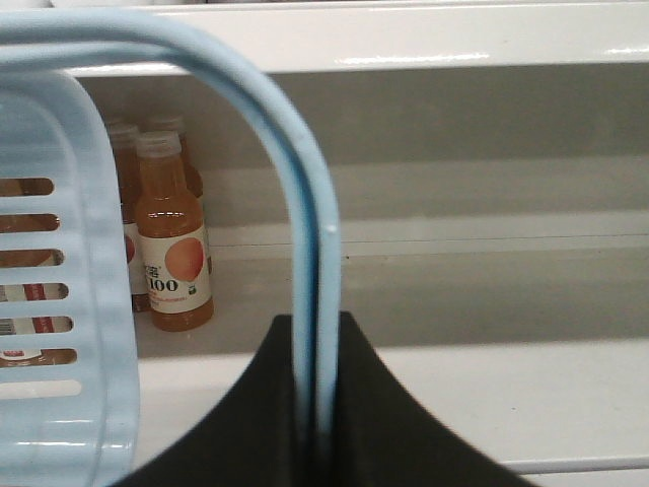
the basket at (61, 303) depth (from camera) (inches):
8.8
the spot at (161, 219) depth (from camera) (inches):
18.2
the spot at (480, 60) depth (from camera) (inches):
9.3
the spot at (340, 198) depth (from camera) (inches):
25.1
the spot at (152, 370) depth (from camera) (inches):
17.8
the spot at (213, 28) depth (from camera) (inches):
8.6
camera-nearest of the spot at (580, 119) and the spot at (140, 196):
spot at (140, 196)
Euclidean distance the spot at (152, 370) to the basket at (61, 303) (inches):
9.9
